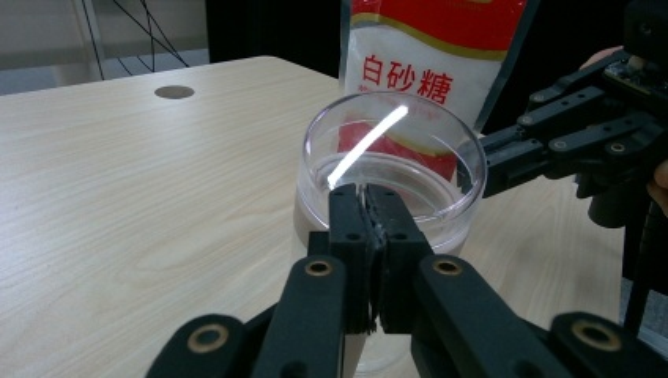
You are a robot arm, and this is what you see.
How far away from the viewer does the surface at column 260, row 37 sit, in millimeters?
1208 mm
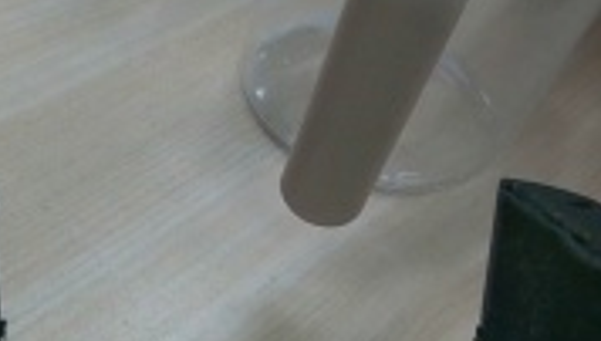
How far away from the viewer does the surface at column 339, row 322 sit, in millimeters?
168 mm
